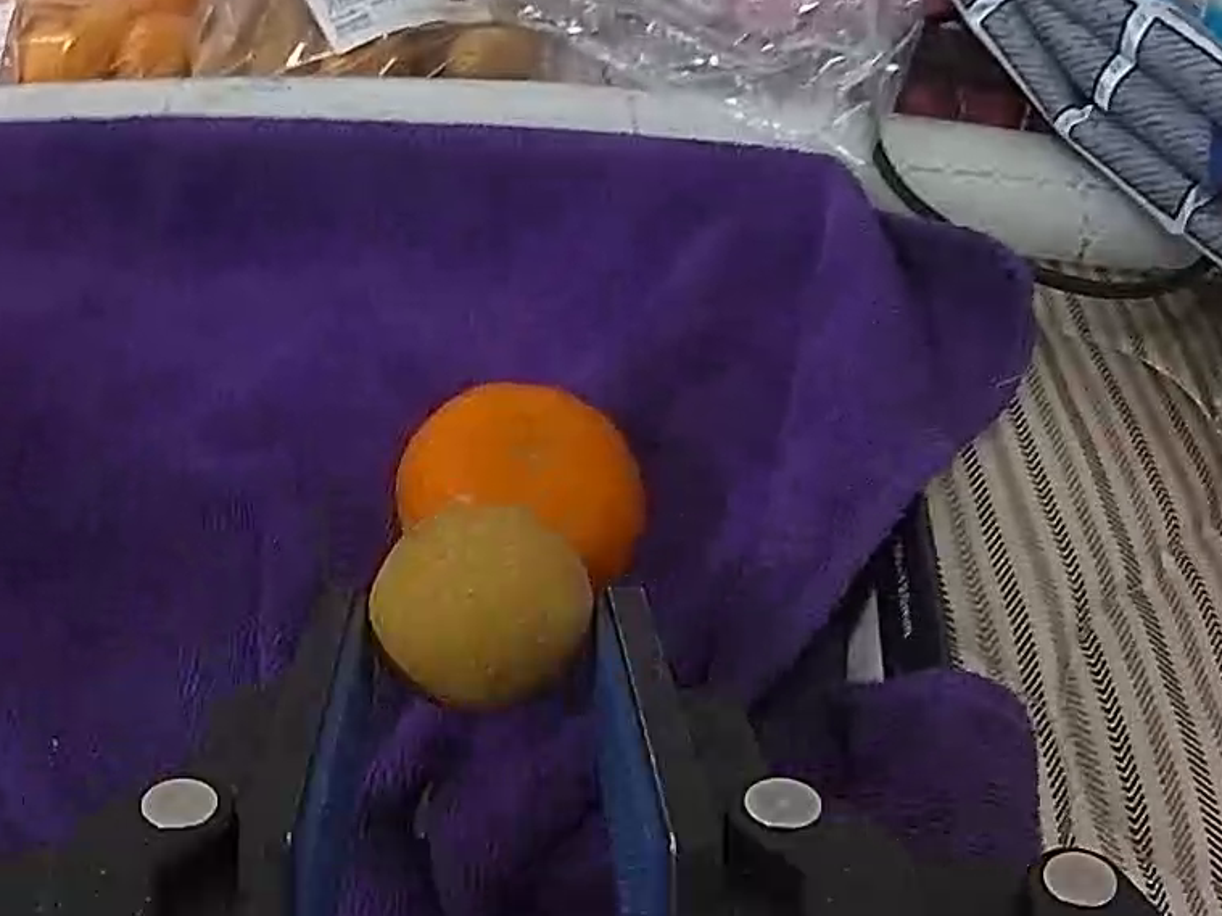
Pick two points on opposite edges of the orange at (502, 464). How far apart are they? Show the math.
Physical size ≈ 3.9 cm
Edge pixels: (410, 435), (645, 510)
Size in the image = sqrt((645 - 410)^2 + (510 - 435)^2) = 247 px
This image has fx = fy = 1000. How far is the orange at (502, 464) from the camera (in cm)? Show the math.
Distance from the camera = focal length * physical size / size in the image = 1000 * 3.9 / 247 = 15.8 cm
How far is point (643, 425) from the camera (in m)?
0.185
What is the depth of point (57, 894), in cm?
6.3
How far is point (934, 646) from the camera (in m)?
0.124
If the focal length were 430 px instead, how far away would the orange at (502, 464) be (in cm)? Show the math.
Distance from the camera = focal length * physical size / size in the image = 430 * 3.9 / 247 = 6.8 cm
